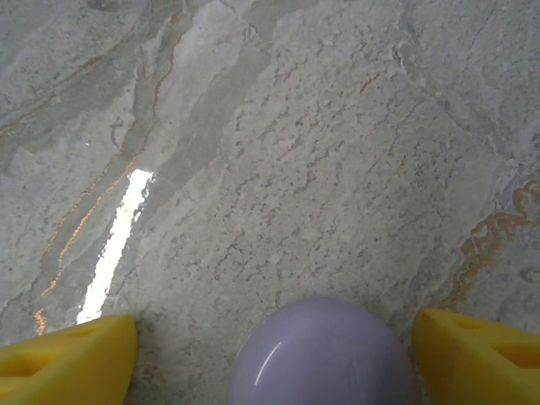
[request] What distance separates pixel (185, 40) from the camera? Reply in plain English.
[reply] Close to 4.6 in.
[request] Pixel (148, 171) is how far from the camera? Reply in plain English.
[reply] It's roughly 4.1 in from the lens.
[request] What's the straight distance from pixel (148, 171) over to pixel (185, 40)? Reply in plain English.
[reply] ~2.0 in
[request] What's the z-distance of pixel (342, 262) from the camera? Reply in plain English.
[reply] Estimated at 4.1 in.
[request] Report the depth value at pixel (142, 303). Reply in plain English.
[reply] Somewhere near 3.8 in.
[request] Compute the depth of pixel (322, 88) in camera coordinates. Reply in plain English.
[reply] Pixel (322, 88) sits about 4.5 in away.
[request] For the log: distance between pixel (142, 303) and pixel (299, 158)? Reply in plain English.
[reply] About 2.6 in, straight-line.
